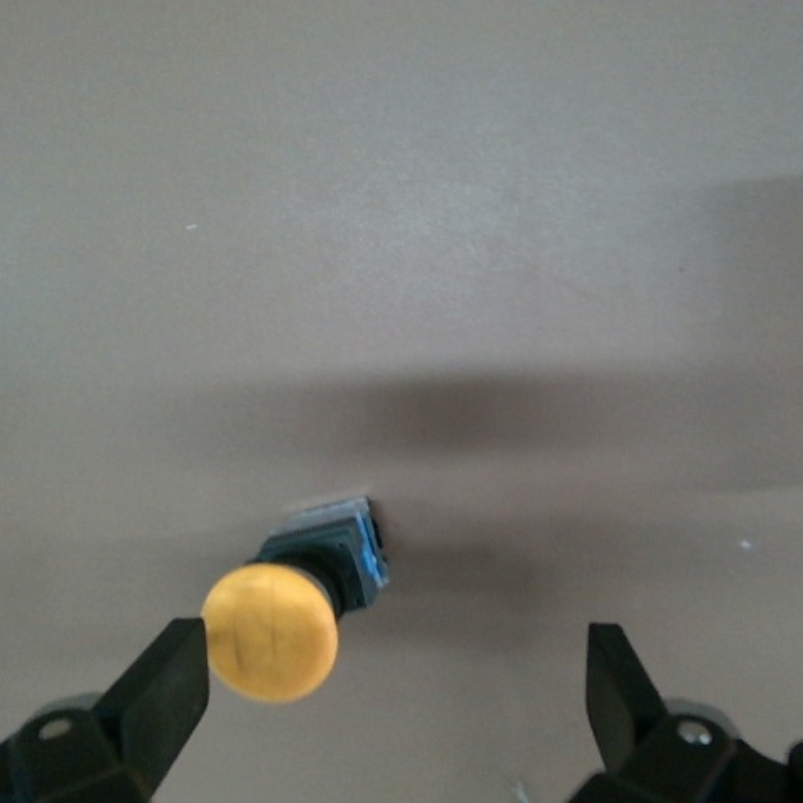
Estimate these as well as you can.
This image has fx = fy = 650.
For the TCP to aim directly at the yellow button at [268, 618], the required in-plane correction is 0.04 metres to the left and 0.00 metres up.
